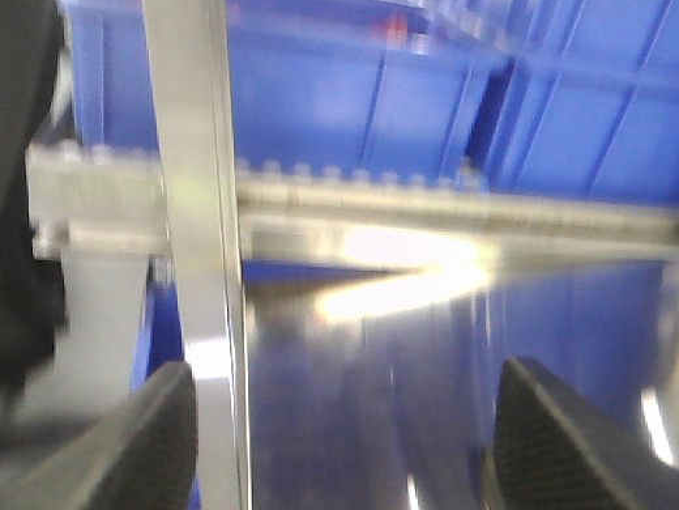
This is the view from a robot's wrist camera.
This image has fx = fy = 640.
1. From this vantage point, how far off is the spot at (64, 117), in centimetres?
72 centimetres.
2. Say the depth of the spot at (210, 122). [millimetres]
560 millimetres.
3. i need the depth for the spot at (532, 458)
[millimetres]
102 millimetres.
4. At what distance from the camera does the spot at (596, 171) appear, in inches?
31 inches.
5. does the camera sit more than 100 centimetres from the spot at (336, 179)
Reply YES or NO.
NO.
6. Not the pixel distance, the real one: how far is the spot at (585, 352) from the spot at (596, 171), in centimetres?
29 centimetres.
